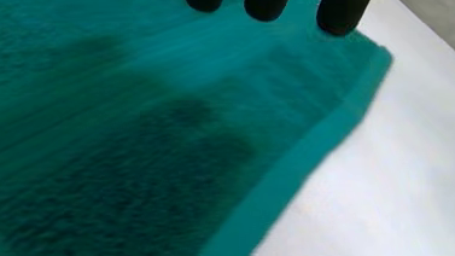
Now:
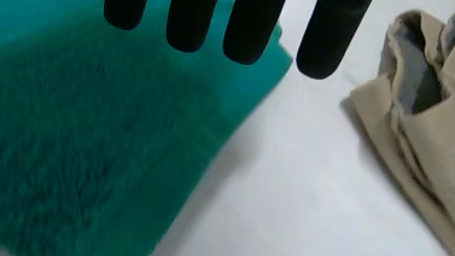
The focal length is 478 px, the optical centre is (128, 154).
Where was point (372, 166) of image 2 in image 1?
out of view
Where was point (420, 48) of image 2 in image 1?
out of view
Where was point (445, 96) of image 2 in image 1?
out of view
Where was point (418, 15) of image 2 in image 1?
out of view
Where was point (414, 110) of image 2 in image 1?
out of view
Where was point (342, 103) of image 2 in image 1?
out of view
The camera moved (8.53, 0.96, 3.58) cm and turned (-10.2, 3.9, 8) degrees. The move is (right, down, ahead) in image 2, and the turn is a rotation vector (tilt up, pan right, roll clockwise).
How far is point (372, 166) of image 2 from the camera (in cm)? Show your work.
Same point in image 1: out of view, so can't triangulate
Depth ≈ 24.5 cm
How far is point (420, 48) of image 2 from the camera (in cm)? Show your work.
Same point in image 1: out of view, so can't triangulate
Depth ≈ 32.2 cm
